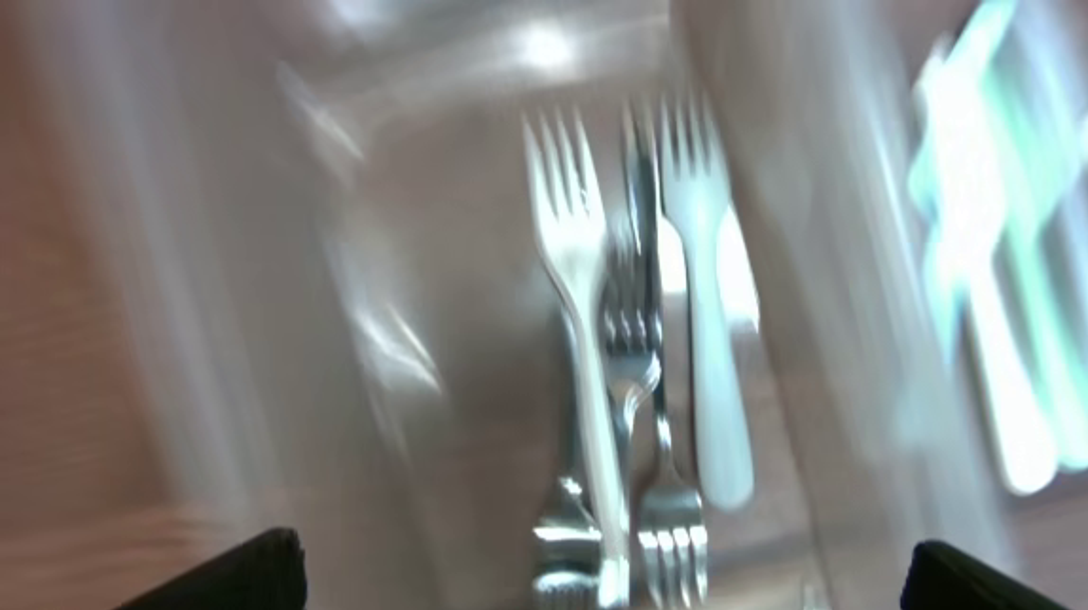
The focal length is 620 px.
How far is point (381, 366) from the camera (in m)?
0.253
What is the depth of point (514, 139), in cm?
24.8
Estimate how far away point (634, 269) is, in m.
0.252
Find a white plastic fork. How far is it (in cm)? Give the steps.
Position in the image: (696, 197)
Edges: (684, 100), (737, 506)
Apparent size = sqrt((737 - 684)^2 + (506 - 100)^2) = 409 px
True size ≈ 16.9 cm
Depth = focal length * true size / apparent size = 620 * 16.9 / 409 = 25.6 cm
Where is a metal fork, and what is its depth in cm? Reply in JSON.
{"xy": [571, 218], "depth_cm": 25.0}
